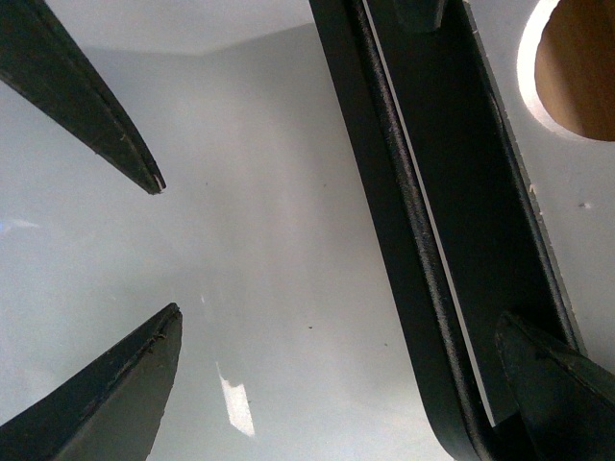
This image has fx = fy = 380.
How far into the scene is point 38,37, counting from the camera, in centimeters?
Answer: Approximately 6.6 centimeters
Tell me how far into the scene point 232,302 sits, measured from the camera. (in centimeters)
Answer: Approximately 23.4 centimeters
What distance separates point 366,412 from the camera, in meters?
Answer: Approximately 0.262 meters
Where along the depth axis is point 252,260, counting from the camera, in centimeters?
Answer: Approximately 24.6 centimeters
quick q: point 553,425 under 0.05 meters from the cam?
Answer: No
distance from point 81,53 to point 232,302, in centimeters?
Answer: Approximately 17.8 centimeters
